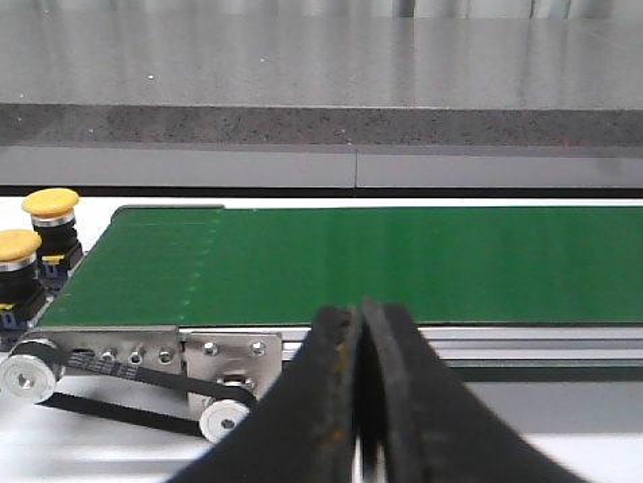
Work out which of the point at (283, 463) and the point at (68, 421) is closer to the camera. The point at (283, 463).
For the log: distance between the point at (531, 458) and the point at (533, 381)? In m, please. About 0.363 metres.
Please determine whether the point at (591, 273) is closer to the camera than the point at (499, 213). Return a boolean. True
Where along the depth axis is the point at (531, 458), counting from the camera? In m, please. About 0.071 metres.
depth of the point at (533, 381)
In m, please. About 0.411 metres.
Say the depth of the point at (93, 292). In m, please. About 0.382 metres.
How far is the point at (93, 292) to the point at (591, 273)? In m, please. About 0.288 metres.
